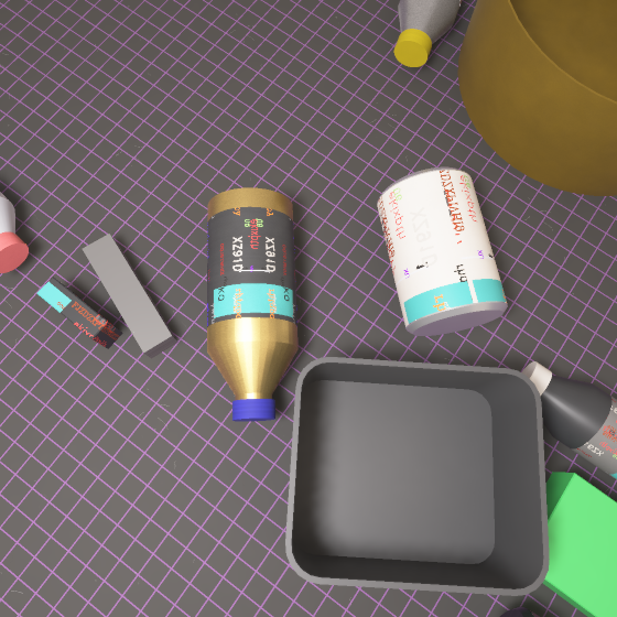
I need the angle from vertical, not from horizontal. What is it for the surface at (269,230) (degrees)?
63
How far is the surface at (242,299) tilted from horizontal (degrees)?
7
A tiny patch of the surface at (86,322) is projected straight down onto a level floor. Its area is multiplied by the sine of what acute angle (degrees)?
90
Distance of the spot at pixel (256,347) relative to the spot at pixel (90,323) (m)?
0.125
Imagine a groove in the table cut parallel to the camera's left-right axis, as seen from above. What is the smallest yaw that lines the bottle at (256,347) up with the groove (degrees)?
88
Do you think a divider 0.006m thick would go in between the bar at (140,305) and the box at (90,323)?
yes
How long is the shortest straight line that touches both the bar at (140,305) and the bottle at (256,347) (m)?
0.028
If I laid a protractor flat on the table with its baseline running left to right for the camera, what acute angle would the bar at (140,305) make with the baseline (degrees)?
57
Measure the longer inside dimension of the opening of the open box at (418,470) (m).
0.147
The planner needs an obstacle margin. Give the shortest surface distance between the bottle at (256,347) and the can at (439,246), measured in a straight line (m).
0.066
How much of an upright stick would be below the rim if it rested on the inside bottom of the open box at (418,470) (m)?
0.080
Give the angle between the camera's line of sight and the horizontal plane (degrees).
75
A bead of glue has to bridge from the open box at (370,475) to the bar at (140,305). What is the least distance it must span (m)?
0.101
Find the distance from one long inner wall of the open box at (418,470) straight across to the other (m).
0.124
